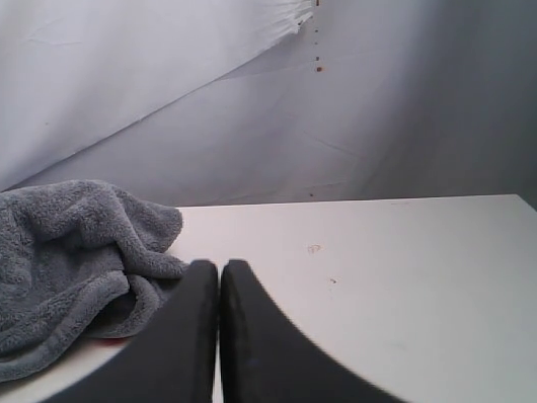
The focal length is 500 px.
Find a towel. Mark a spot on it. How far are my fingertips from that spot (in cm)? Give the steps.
Where the fingertips would meet: at (218, 322), depth ≈ 12.0 cm
Towel: at (6, 289), depth ≈ 44.3 cm
Ahead = object depth − fingertip depth = 44.3 − 12.0 = 32.3 cm
Right of the fingertips ≈ -18.2 cm
Down from the fingertips ≈ 6.0 cm
Total distance = √(ahead² + right² + down²) = √(32.3² + (-18.2)² + 6.0²) = 37.6 cm
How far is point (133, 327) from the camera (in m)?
0.452
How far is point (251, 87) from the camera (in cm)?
90.8
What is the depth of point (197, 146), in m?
0.977
